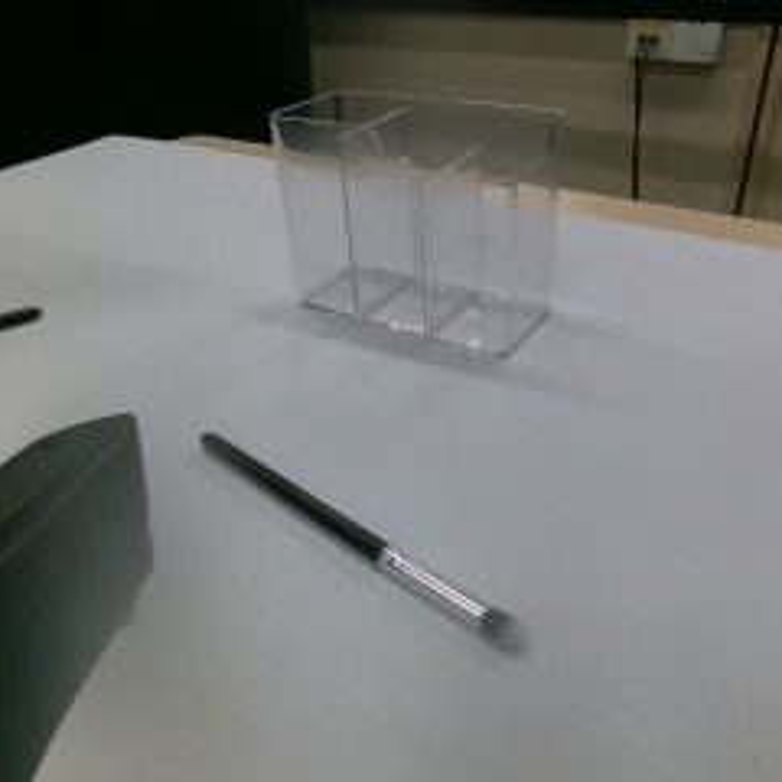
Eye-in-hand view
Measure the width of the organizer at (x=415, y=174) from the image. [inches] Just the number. 5.2
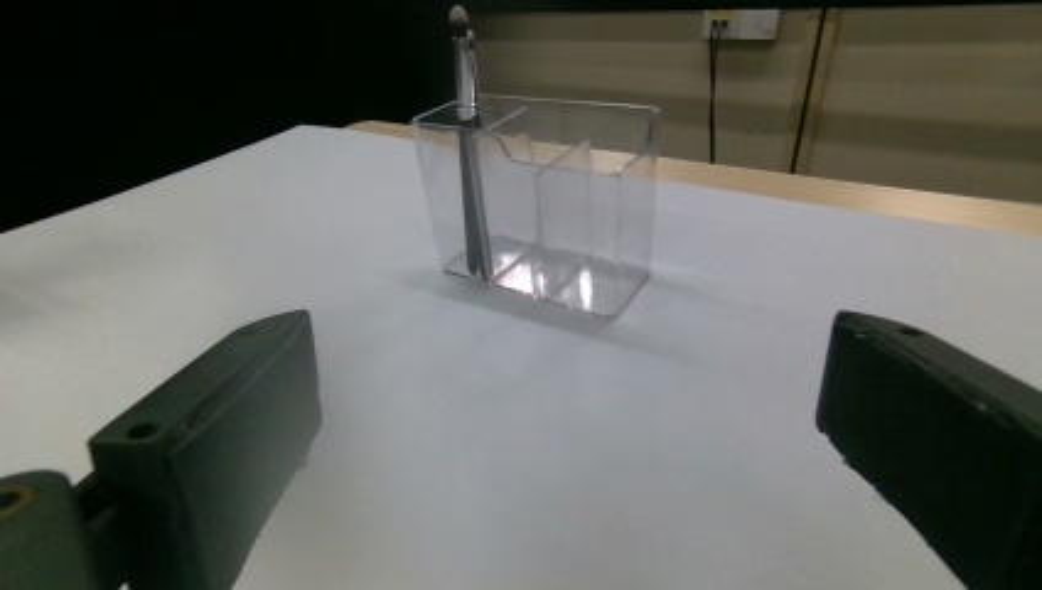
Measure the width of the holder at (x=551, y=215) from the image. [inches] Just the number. 5.1
